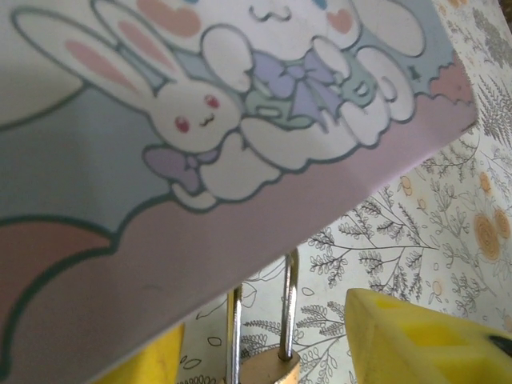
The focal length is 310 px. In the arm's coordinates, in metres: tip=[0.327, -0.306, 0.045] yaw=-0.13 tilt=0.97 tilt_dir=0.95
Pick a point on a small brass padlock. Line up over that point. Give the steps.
Small brass padlock: pixel (274, 366)
Spot straight below the gripper: (222, 308)
Gap right in the image ~ 0.014 m
Gap up in the image ~ -0.019 m
Image right, in the arm's axes = (cos(yaw), sin(yaw)) = (cos(-0.13), sin(-0.13)) = (0.992, -0.130)
Image up, in the arm's axes = (-sin(yaw), cos(yaw)) = (0.130, 0.992)
Move = gap right * image right + gap up * image up = 0.014 * (0.992, -0.130) + (-0.019) * (0.130, 0.992) = (0.011, -0.021) m
New position = tip + move = (0.327, -0.306) + (0.011, -0.021) = (0.338, -0.327) m
Distance to move = sqrt(0.011**2 + (-0.021)**2) = 0.024 m
Lined up to begin with (within 0.02 m)? 0.024 >= 0.02, so no
